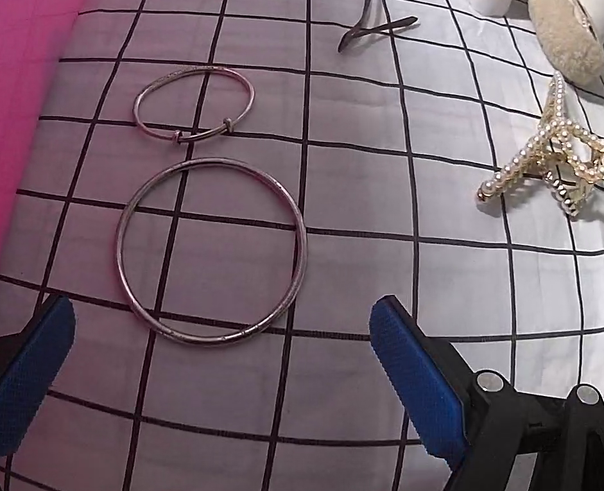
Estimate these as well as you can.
(1) Guess how far the spot at pixel (250, 68) is from the lens. Use cm. Leave out the unit.
Solution: 17.1
(2) What is the depth value of the spot at pixel (404, 379)? Use cm. Leave out the unit.
Solution: 9.6
(3) Is the spot at pixel (311, 339) more distant from the camera than 8 cm?
Solution: yes
(4) Let me know the depth of the spot at pixel (534, 217). Use cm. Leave out the unit.
Solution: 16.7
(5) Roughly how far is the spot at pixel (441, 438) from the spot at pixel (115, 264) in the actual scene? Use cm. Leave out the unit.
Solution: 12.0
(6) From the camera, how far is the spot at pixel (441, 438)? Use cm. Leave out the unit.
Solution: 7.5
(7) depth of the spot at pixel (228, 206)
Use cm. Leave out the unit.
Solution: 14.9
(8) From where this photo was taken, how far away is the spot at pixel (115, 264)? Use cm. Leave out the unit.
Solution: 13.3
